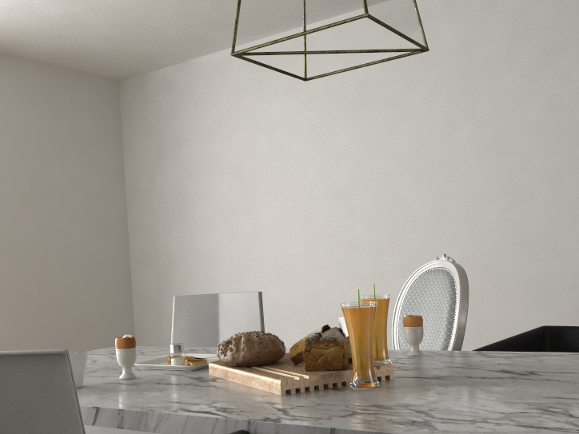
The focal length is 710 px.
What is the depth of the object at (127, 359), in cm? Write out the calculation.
Opposite edges: (125, 334), (125, 379)
Actual size: about 10.8 cm
Apparent size = 379 - 334 = 45 px
Distance = focal length * actual size / apparent size = 710 * 10.8 / 45 = 170.4 cm
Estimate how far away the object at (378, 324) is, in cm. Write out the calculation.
Opposite edges: (375, 293), (376, 362)
Actual size: about 15.6 cm
Apparent size = sqrt((376 - 375)^2 + (362 - 293)^2) = 69 px
Distance = focal length * actual size / apparent size = 710 * 15.6 / 69 = 160.5 cm
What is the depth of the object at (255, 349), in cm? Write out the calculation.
Opposite edges: (217, 349), (285, 349)
Actual size: about 15.5 cm
Apparent size = 285 - 217 = 68 px
Distance = focal length * actual size / apparent size = 710 * 15.5 / 68 = 161.8 cm
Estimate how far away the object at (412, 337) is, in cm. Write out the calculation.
Opposite edges: (412, 314), (414, 354)
Actual size: about 10.0 cm
Apparent size = sqrt((414 - 412)^2 + (354 - 314)^2) = 40 px
Distance = focal length * actual size / apparent size = 710 * 10.0 / 40 = 177.5 cm
